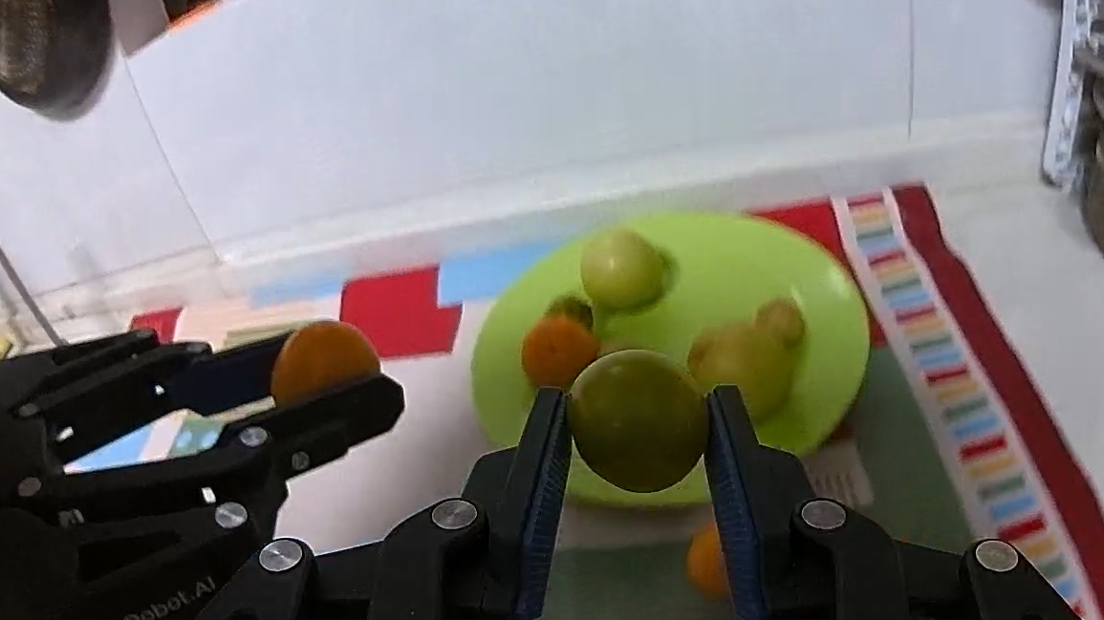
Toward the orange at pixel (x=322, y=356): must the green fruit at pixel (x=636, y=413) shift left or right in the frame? left
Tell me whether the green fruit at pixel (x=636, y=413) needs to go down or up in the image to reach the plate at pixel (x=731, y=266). up
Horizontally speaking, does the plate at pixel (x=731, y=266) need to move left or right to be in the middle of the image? left
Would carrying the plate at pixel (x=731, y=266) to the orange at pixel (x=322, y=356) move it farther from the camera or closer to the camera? closer
